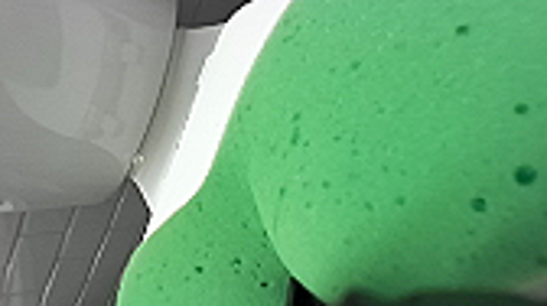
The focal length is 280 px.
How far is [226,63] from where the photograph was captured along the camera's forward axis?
0.759 feet

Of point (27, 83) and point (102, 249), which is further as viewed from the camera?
point (102, 249)

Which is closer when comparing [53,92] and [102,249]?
[53,92]

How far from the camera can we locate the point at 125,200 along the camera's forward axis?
2.105ft

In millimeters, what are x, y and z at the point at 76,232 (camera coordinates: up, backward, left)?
(-165, -605, 405)

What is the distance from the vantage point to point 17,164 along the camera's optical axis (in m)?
0.300

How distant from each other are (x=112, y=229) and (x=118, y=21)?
1.698 feet

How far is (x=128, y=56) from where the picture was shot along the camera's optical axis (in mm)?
312

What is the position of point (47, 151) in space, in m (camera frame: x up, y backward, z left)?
(0.005, -0.308, 0.238)

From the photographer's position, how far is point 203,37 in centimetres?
32.9

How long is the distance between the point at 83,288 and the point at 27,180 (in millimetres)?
502

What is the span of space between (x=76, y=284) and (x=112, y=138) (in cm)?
53.4

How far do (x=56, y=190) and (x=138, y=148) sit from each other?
106 mm

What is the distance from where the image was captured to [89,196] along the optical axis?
1.257ft

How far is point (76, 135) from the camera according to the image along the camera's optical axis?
0.316 metres

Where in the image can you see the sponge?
[392, 148]

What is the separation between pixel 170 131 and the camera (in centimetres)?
34.9

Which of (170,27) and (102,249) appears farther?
(102,249)
